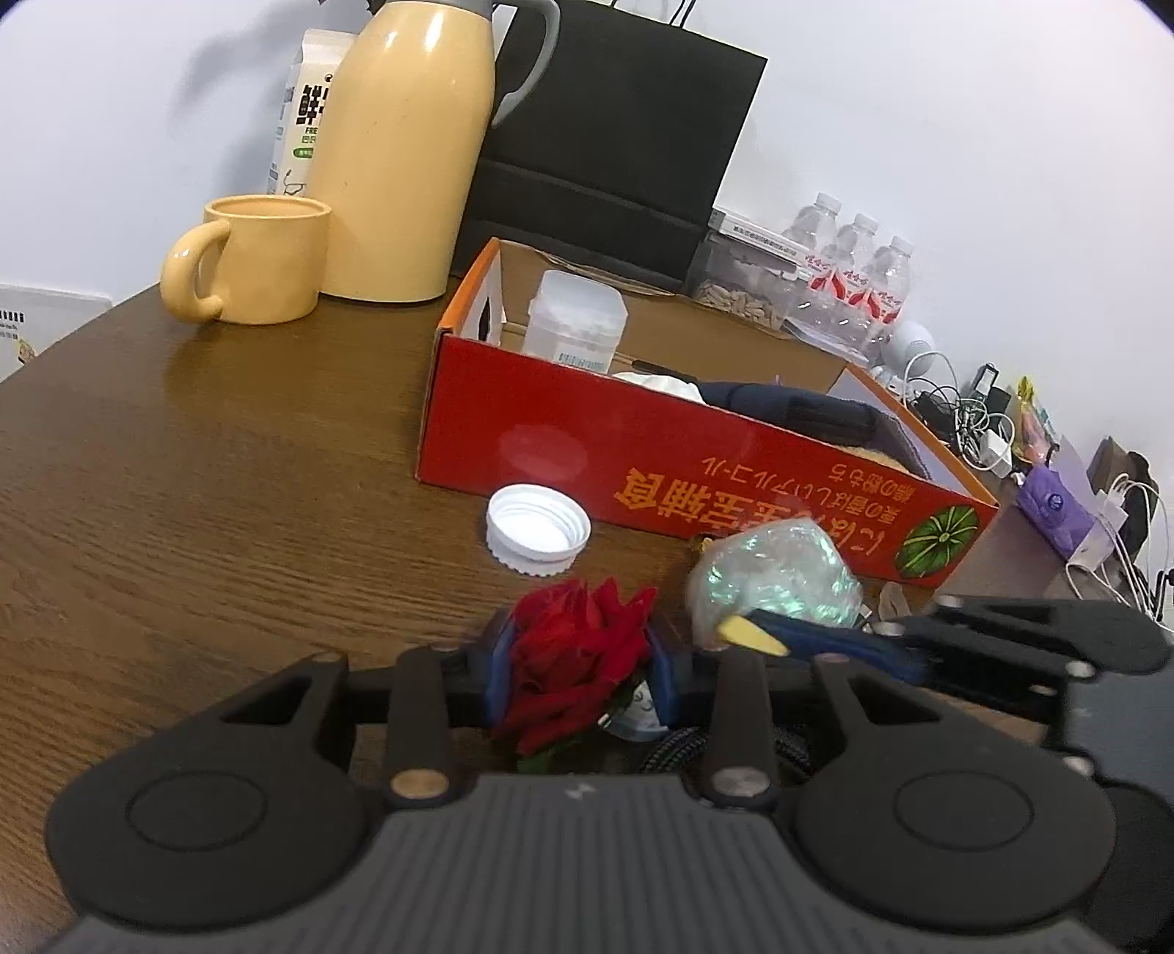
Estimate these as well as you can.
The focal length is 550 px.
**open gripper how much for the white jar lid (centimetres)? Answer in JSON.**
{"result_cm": 4}

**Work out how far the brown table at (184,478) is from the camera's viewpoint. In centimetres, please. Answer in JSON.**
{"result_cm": 18}

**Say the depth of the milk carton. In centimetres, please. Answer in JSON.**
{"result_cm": 35}

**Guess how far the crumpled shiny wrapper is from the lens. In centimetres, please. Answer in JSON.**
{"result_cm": 18}

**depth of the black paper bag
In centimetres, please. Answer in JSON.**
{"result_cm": 45}

